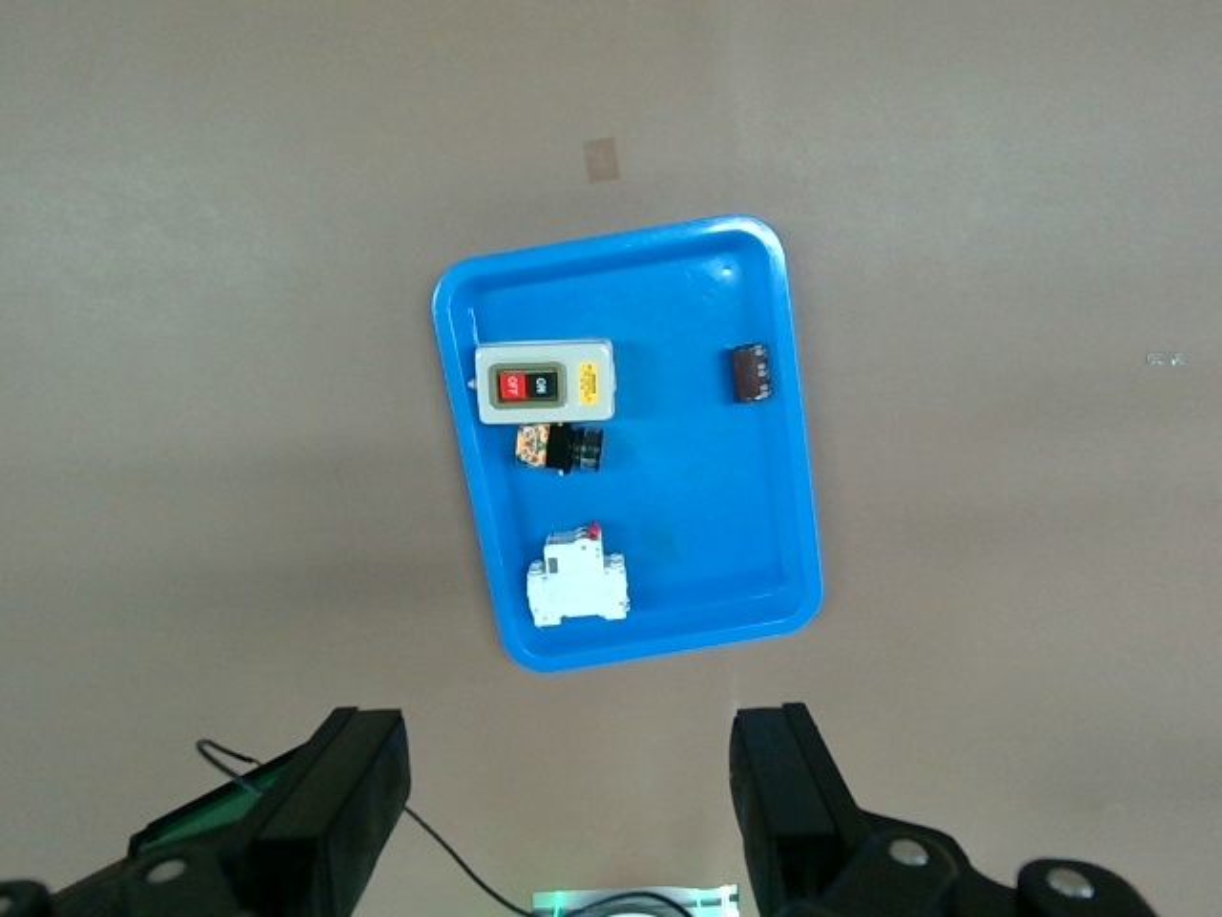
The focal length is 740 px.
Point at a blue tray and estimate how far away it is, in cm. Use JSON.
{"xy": [701, 495], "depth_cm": 60.4}
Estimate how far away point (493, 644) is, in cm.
62.8
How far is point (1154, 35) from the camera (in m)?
0.536
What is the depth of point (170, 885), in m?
0.099
